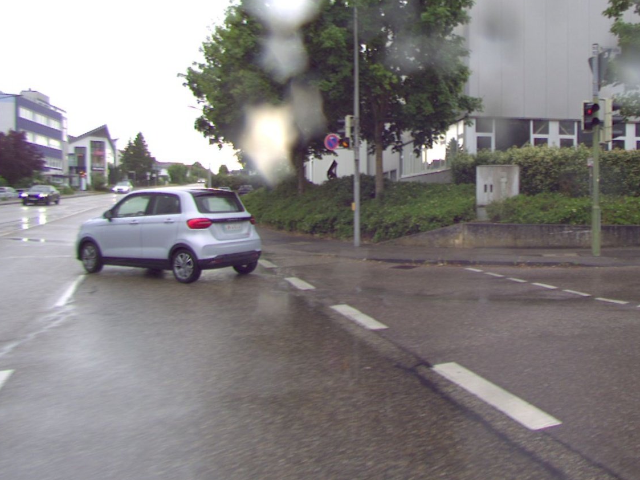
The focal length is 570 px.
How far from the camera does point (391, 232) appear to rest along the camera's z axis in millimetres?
15173

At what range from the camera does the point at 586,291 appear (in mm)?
7606

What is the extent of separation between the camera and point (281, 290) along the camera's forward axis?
886 centimetres

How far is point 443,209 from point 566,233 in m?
3.12

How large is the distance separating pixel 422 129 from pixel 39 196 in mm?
39192

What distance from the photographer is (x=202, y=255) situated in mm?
9672

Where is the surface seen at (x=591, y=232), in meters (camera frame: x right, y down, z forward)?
(5.97, -0.14, 11.85)

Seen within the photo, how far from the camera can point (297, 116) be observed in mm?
18766

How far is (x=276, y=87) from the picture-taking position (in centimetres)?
1709

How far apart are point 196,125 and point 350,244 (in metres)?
20.2

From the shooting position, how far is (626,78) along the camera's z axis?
12888 mm

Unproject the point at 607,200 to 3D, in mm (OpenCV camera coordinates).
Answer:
(6712, -850, 12442)

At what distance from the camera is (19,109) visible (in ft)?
272

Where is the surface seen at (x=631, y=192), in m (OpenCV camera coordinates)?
(7.91, -1.12, 13.44)

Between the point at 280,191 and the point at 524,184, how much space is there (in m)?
14.8

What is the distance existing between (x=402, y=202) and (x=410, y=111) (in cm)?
258

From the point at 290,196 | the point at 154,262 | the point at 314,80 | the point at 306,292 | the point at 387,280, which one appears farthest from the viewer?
the point at 290,196

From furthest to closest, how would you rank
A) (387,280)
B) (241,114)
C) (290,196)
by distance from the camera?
(290,196) > (241,114) > (387,280)

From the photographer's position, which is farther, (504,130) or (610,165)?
(504,130)

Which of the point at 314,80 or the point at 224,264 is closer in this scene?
the point at 224,264

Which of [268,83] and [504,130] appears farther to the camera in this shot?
[504,130]

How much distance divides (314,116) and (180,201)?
9.36m

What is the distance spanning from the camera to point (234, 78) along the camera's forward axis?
23.7 meters
